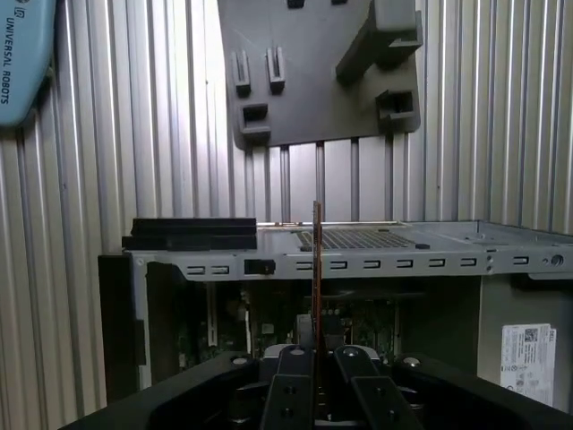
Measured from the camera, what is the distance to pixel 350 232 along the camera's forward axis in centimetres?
33.3

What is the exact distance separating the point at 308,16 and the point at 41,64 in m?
0.266

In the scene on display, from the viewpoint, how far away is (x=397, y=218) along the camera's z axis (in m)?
0.403

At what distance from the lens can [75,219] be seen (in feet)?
1.229

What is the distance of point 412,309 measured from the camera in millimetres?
377

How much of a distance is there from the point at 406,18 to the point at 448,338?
10.01 inches

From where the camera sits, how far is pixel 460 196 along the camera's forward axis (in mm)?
405

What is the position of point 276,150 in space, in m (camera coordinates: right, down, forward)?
(-0.012, -0.075, 0.385)

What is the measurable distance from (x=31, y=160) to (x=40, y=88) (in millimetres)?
75

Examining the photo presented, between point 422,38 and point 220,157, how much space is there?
23.5 centimetres

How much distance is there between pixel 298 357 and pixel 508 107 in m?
0.416

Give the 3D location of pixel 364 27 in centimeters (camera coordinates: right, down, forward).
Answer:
(5.9, -14.6, 26.8)

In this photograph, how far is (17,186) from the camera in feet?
1.208

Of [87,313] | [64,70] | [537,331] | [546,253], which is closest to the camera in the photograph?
[546,253]

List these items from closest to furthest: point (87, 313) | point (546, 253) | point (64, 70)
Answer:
point (546, 253), point (64, 70), point (87, 313)

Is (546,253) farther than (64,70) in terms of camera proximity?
No

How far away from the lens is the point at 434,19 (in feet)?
1.268

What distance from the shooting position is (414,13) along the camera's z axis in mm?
244

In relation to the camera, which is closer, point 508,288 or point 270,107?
point 508,288

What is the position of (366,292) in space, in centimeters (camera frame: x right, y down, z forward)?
(5.6, 5.2, 24.8)

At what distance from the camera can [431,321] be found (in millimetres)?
332

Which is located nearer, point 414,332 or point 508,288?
point 508,288

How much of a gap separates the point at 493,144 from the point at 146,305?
0.398 metres
